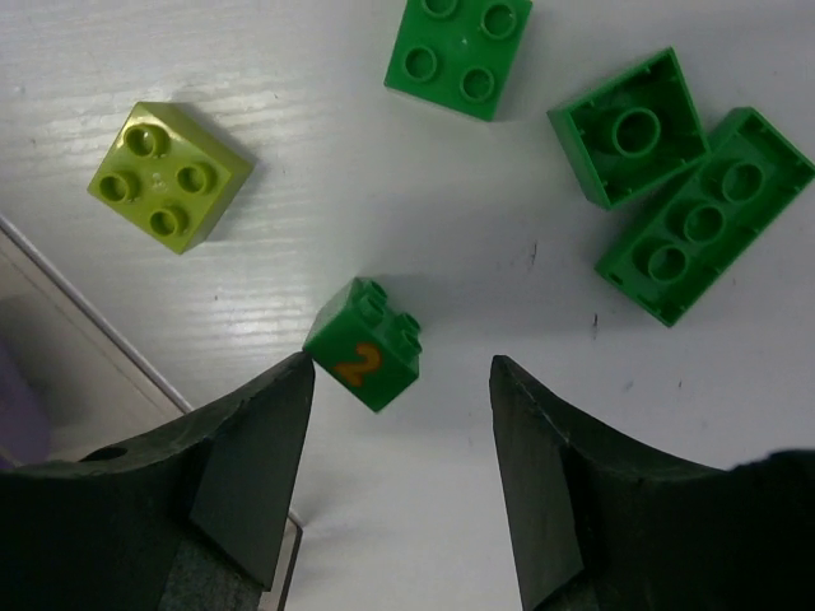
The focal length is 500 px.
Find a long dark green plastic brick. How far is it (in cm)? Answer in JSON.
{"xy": [708, 215], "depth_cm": 15.9}
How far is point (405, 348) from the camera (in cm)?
15.8
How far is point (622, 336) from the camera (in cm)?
18.3
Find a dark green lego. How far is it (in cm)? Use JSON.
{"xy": [456, 45], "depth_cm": 13.1}
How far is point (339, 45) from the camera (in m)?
0.148
